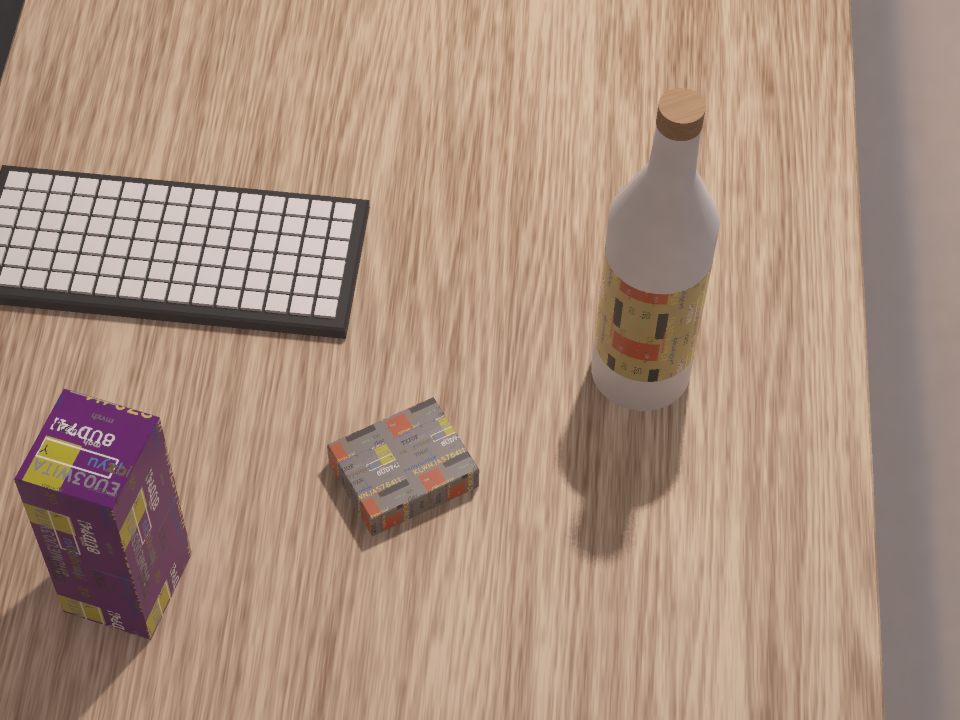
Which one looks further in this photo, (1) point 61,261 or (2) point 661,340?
(1) point 61,261

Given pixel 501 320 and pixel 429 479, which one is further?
pixel 501 320

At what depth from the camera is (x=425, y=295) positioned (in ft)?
4.840

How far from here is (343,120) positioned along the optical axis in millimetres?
1575

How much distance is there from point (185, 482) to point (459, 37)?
19.27 inches

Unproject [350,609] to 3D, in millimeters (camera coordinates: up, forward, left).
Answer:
(-175, 1322, 91)

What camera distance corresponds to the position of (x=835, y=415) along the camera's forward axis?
1.419m

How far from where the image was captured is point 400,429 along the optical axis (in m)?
1.375

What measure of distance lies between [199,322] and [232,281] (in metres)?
0.041

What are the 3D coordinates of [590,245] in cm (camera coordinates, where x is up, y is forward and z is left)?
(9.2, 150.5, -8.9)

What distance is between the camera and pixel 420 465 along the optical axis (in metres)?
1.358

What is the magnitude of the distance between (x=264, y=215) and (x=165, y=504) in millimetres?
324

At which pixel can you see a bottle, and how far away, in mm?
[656, 266], 1269 mm

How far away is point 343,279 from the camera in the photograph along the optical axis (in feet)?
4.807

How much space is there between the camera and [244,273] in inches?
57.64

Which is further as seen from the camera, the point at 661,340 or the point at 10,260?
the point at 10,260

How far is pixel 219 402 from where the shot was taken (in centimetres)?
141.6

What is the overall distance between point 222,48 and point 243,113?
3.04 inches
